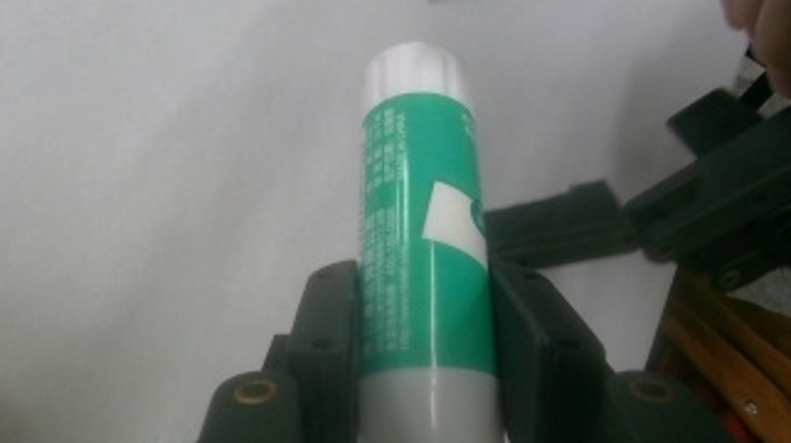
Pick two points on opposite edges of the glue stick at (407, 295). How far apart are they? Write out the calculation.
Physical span ≈ 2.0 cm
Opposite edges: (363, 295), (489, 295)
Span in the image = 489 − 363 = 126 px
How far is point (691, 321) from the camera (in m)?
0.33
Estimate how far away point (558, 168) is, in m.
0.22
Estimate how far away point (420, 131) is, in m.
0.09
